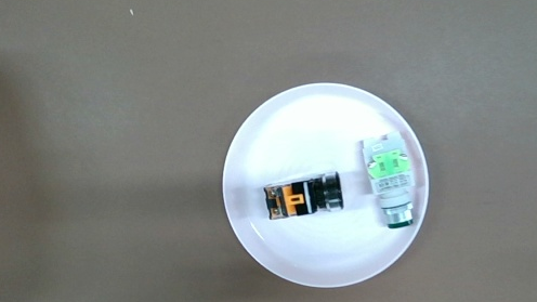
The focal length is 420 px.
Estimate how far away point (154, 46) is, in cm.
37.8
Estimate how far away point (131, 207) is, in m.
0.406
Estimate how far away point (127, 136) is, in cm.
39.4
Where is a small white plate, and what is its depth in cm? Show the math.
Pixel: (306, 132)
Endpoints: (223, 185), (428, 185)
Apparent size = 428 − 223 = 205 px
True size ≈ 18.3 cm
Depth = focal length × true size ÷ apparent size = 420 × 18.3 ÷ 205 = 37.5 cm
